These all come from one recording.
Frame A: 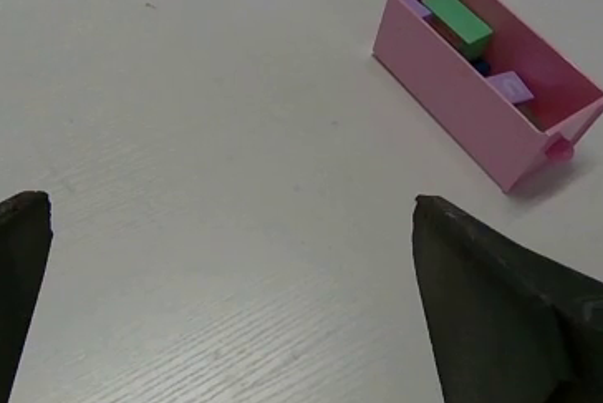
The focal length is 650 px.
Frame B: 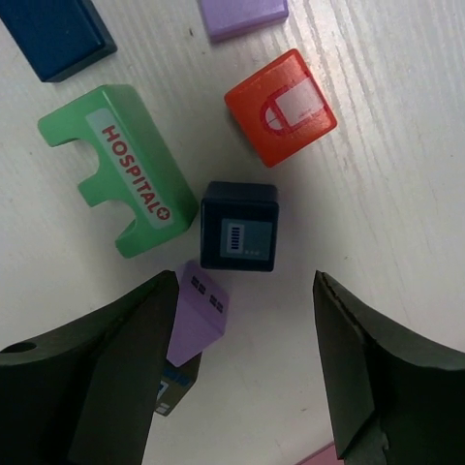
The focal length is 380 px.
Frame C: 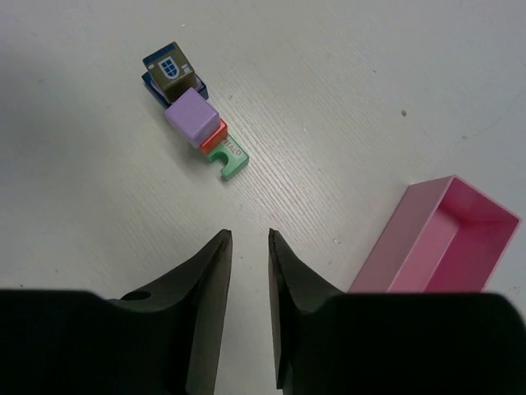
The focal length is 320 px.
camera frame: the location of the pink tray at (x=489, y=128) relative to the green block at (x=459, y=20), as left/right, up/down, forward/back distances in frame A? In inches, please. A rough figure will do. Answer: Right by 0 inches; down by 3 inches; back by 2 inches
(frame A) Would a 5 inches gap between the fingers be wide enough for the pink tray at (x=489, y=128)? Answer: Yes
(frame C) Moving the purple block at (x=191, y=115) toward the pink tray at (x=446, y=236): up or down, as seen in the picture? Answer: Down
